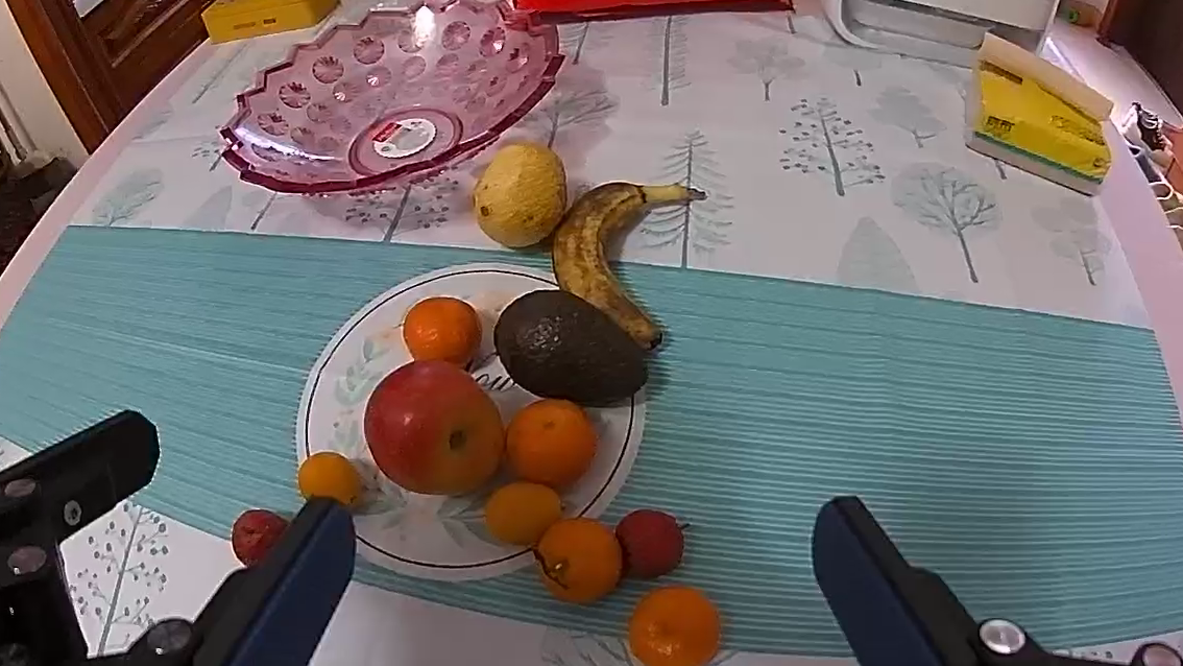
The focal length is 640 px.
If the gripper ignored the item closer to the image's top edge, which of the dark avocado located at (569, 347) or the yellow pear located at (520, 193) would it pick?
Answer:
the dark avocado
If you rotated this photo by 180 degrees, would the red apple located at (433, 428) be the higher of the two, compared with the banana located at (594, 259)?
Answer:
yes
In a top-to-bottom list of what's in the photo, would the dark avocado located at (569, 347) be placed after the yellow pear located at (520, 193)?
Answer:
yes
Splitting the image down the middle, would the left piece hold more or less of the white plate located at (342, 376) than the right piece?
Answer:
more
